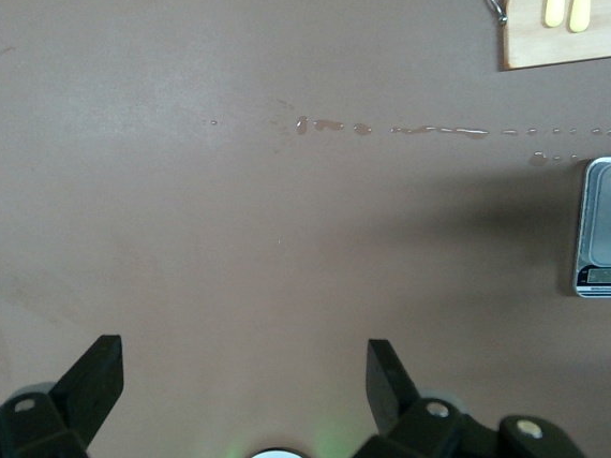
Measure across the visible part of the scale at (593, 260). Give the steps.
Real span ≈ 19.9 cm
Edge pixels: (592, 161), (592, 297)
Span in the image = 297 - 161 = 136 px
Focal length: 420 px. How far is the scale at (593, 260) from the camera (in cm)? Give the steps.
Distance from the camera = focal length × real span / span in the image = 420 × 19.9 / 136 = 61.5 cm
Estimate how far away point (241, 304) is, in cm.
65.2
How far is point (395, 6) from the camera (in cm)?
55.7
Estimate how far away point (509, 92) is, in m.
0.570
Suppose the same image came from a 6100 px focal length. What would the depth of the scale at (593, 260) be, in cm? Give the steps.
Distance from the camera = focal length × real span / span in the image = 6100 × 19.9 / 136 = 892.6 cm
